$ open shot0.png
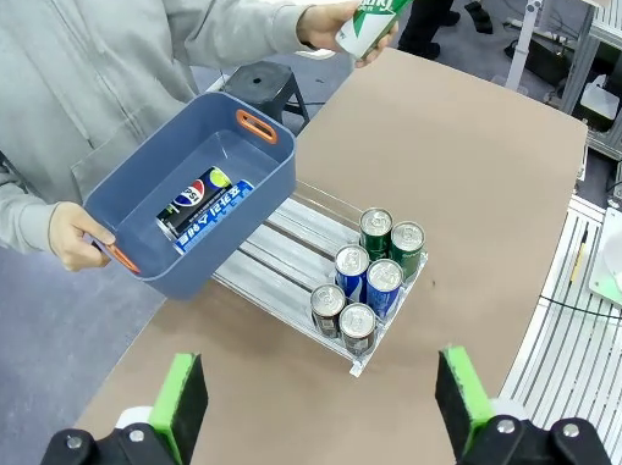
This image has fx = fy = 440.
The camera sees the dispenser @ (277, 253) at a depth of 81 centimetres.
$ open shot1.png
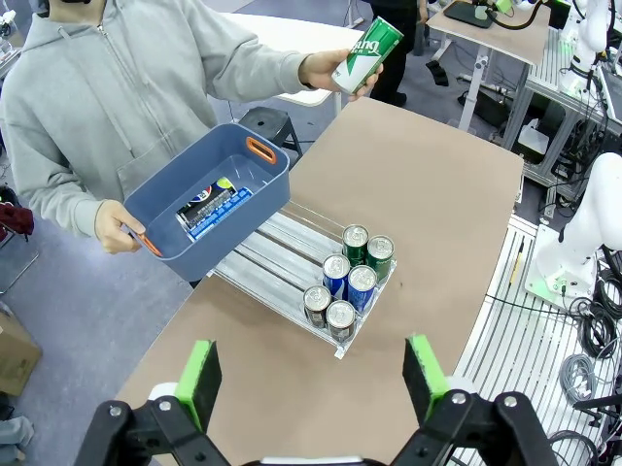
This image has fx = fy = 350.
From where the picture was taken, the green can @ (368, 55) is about 49 centimetres away.
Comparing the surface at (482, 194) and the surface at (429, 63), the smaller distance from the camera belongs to the surface at (482, 194).
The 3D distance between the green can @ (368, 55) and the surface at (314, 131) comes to 190 centimetres.
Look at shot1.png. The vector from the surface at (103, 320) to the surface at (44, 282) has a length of 67 centimetres.
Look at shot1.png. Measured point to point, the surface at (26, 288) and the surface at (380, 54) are 258 centimetres apart.
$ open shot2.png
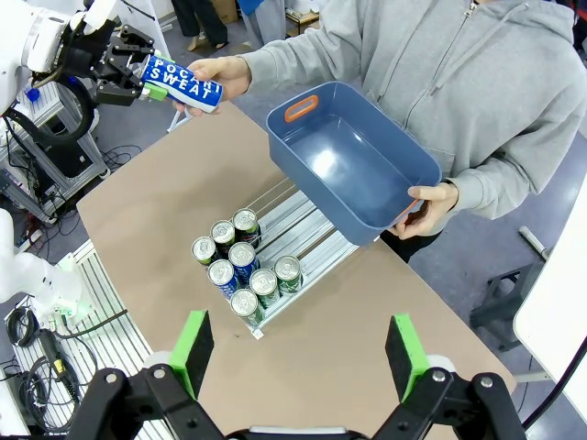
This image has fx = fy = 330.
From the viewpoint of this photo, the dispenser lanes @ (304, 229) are 80 centimetres away.
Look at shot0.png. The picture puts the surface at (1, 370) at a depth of 164 centimetres.
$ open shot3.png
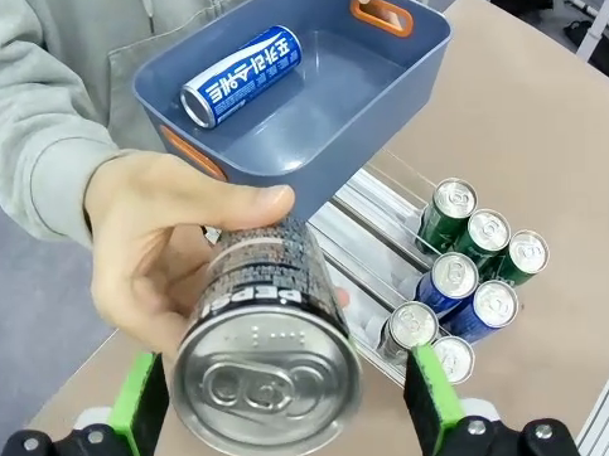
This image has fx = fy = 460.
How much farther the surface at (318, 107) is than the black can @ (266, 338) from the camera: 33 centimetres.
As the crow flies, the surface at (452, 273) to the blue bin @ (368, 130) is 19 centimetres.
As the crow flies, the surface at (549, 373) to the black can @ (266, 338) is 57 centimetres.
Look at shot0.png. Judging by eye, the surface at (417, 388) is 67 centimetres from the camera.
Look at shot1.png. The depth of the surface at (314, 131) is 234 centimetres.
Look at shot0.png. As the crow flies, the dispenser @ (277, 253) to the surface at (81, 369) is 135 centimetres.
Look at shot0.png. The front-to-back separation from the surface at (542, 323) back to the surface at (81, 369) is 81 centimetres.
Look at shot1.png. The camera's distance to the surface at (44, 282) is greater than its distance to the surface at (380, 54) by 137 centimetres.
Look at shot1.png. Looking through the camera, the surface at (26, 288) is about 184 centimetres away.
